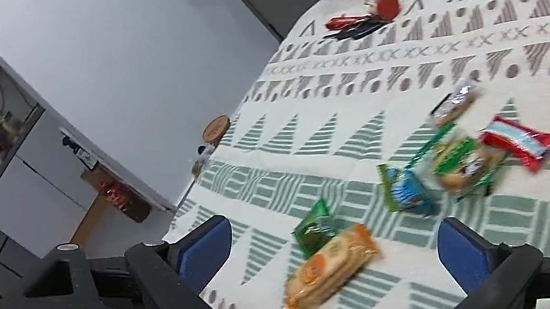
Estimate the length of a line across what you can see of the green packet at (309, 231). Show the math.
Real size ≈ 4.4 cm
Edge pixels: (297, 242), (331, 214)
Size in pixels = √((331 − 297)² + (242 − 214)²) = 44 px
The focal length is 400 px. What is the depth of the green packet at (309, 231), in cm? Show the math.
Distance = focal length × real size ÷ size in pixels = 400 × 4.4 ÷ 44 = 40.0 cm
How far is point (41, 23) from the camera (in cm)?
114.3
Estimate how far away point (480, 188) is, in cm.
30.4
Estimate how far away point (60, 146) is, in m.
2.16
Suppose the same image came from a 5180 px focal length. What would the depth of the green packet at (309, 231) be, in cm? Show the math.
Distance = focal length × real size ÷ size in pixels = 5180 × 4.4 ÷ 44 = 518.0 cm
